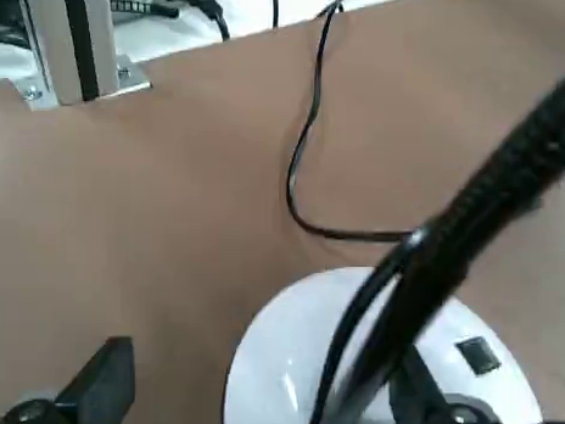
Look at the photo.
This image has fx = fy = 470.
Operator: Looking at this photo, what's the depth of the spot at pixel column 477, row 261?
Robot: The camera is 27.0 cm from the spot at pixel column 477, row 261.
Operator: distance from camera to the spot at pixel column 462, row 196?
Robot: Its depth is about 8.2 cm.
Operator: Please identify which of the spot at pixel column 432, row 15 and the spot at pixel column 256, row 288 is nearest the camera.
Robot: The spot at pixel column 256, row 288 is closer.
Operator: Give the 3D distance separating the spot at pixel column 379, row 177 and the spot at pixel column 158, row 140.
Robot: Somewhere around 14.0 cm.
